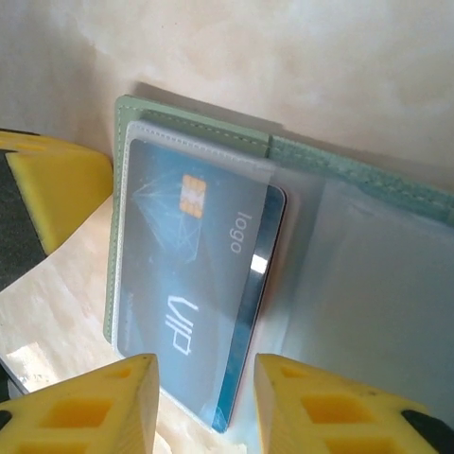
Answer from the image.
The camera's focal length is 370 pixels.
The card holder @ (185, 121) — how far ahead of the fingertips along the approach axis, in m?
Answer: Close to 0.047 metres.
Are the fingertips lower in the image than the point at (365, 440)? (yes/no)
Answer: No.
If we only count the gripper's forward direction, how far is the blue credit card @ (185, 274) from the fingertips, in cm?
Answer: Around 2.9 centimetres forward.
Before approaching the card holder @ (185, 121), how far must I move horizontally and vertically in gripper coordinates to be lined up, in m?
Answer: The gripper should go 0.006 metres left and 0.053 metres up.
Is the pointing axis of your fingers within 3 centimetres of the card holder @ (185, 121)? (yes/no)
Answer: no
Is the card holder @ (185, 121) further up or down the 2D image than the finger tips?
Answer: In the 2D image, the card holder @ (185, 121) appears further up.
